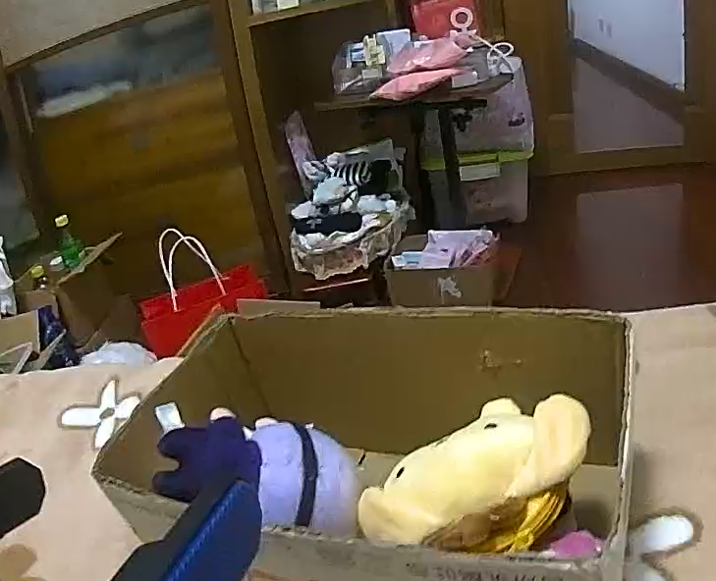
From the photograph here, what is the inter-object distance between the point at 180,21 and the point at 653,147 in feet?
5.218

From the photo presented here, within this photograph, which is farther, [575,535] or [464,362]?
[464,362]

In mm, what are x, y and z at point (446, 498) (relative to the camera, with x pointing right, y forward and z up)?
(35, 243, -87)

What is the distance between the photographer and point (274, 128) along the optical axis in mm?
1402

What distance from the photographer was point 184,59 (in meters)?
1.406

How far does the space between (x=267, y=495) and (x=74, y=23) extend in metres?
1.438

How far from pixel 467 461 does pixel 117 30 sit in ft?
4.691

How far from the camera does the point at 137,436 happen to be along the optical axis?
307 mm

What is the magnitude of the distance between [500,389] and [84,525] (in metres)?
0.321

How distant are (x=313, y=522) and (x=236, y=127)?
4.066 feet

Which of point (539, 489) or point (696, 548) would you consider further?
point (696, 548)

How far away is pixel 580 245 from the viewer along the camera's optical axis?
5.104 feet

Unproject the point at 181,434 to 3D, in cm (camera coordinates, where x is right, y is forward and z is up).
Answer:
(-8.8, 27.9, -6.7)

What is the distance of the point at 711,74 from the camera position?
5.617ft

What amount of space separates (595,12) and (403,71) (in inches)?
39.30

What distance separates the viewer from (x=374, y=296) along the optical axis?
137.7cm

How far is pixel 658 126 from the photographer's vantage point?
1883 mm

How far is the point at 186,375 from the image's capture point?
0.345 metres

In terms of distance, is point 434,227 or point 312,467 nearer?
point 312,467

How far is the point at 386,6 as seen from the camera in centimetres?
142.5

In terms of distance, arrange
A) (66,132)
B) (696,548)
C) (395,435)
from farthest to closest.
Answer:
(66,132), (395,435), (696,548)

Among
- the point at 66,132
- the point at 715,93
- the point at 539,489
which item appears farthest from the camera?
the point at 715,93

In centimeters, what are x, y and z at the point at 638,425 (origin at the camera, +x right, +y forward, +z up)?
(17.5, 34.7, -8.7)
